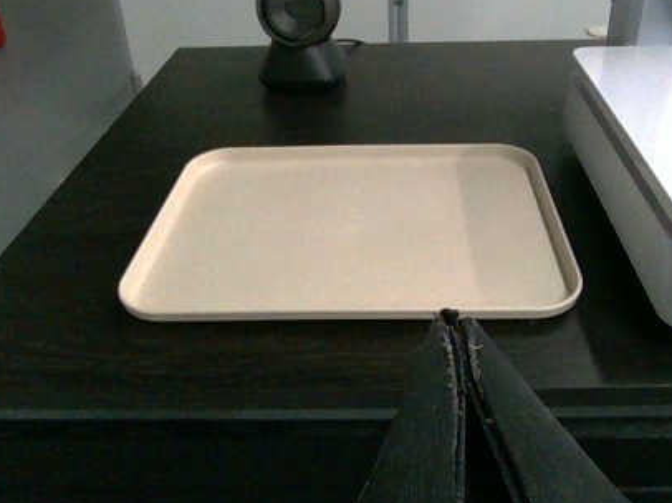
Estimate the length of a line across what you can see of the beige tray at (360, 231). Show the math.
True size ~ 30.1 cm
Edges: (147, 234), (562, 230)
Apparent size = sqrt((562 - 147)**2 + (234 - 230)**2) = 415 px
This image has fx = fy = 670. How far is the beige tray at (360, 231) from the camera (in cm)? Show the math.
Distance from the camera = focal length * true size / apparent size = 670 * 30.1 / 415 = 48.6 cm
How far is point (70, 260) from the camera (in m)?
0.483
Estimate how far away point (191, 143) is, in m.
0.644
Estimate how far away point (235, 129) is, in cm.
66.4
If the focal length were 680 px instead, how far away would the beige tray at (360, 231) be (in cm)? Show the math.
Distance from the camera = focal length * true size / apparent size = 680 * 30.1 / 415 = 49.3 cm
